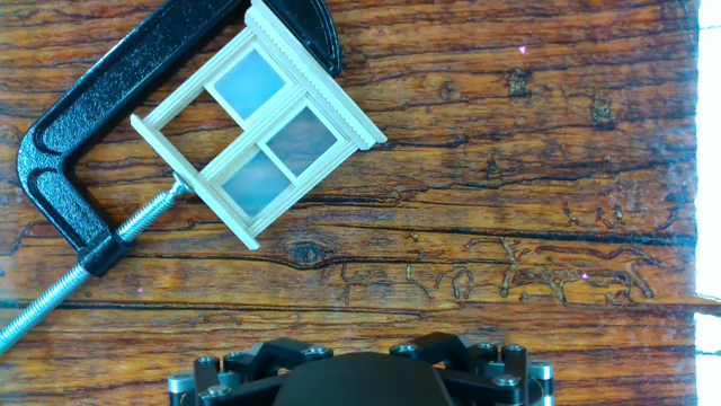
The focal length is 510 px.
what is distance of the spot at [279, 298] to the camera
0.450 meters
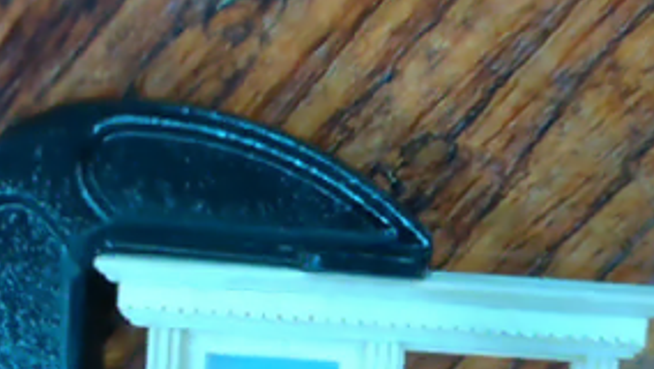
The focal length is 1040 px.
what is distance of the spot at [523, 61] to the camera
0.301 meters
